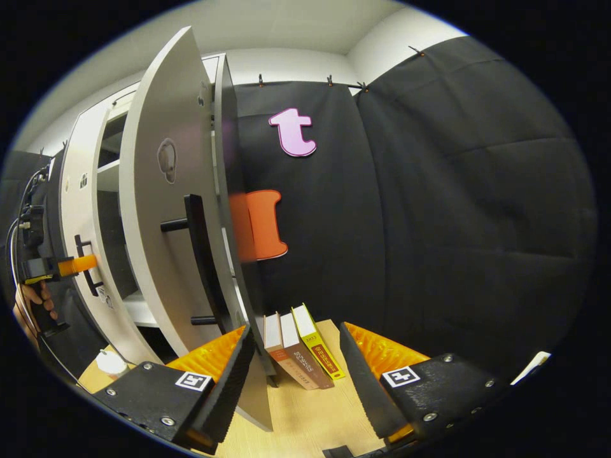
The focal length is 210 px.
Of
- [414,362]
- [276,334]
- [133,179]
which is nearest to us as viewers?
[414,362]

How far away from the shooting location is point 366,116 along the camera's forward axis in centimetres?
94.2

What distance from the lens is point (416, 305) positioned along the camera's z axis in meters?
0.723

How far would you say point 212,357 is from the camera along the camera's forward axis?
0.088 metres

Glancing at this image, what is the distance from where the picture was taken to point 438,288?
62.9 cm

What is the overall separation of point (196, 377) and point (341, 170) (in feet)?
3.065

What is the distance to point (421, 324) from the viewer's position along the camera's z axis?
67.8 centimetres

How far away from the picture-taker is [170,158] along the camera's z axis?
16.3 centimetres

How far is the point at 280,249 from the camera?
855mm

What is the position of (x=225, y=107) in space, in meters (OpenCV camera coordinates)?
(-0.182, -0.329, 0.376)

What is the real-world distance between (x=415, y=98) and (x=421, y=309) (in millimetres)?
1020

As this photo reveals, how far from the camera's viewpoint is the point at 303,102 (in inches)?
33.82

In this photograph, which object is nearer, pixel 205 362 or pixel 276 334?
pixel 205 362

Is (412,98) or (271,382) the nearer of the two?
(271,382)

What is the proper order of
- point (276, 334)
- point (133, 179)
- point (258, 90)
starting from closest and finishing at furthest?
point (133, 179), point (276, 334), point (258, 90)

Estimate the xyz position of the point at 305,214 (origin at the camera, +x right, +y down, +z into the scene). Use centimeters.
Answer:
(-0.1, -6.9, 85.9)

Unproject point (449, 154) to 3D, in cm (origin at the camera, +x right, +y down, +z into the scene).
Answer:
(51.8, -30.1, 54.7)

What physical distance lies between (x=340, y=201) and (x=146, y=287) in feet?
2.768

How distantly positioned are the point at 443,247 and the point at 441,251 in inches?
0.83

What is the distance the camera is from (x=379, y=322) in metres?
0.929

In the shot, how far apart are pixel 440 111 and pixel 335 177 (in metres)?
0.581

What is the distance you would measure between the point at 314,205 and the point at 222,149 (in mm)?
565

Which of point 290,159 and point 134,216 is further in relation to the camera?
point 290,159
